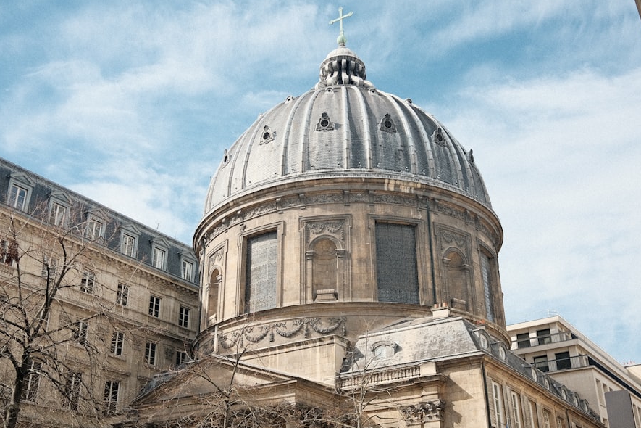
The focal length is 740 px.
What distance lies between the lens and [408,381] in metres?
32.3

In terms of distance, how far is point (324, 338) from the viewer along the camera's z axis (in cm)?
3618

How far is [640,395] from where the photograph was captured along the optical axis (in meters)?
64.8

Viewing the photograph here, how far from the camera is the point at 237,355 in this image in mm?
26913

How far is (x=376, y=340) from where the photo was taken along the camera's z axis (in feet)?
120

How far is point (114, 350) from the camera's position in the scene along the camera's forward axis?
42542mm

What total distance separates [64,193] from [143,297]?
804cm

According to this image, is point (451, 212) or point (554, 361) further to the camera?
point (554, 361)

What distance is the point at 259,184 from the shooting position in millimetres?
45550

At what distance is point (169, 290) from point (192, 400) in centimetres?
1713

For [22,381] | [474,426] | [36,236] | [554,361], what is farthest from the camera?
[554,361]

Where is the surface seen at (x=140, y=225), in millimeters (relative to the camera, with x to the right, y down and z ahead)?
(-12404, 820, 50865)

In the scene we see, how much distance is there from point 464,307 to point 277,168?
14086 mm

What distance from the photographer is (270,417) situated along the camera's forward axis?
105 ft

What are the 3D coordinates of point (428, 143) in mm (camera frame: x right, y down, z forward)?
(6910, -4475, 47191)

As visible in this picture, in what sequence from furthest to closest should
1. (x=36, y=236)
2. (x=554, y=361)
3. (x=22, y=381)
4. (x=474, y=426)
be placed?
(x=554, y=361)
(x=36, y=236)
(x=474, y=426)
(x=22, y=381)

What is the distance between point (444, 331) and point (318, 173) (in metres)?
13.7

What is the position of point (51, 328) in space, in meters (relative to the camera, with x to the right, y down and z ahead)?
(-14.46, 6.12, 39.74)

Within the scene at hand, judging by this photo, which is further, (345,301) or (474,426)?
(345,301)

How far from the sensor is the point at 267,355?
124 ft

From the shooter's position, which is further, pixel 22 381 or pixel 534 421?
pixel 534 421

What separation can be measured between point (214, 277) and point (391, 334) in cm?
1497

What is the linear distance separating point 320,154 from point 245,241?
7.01m
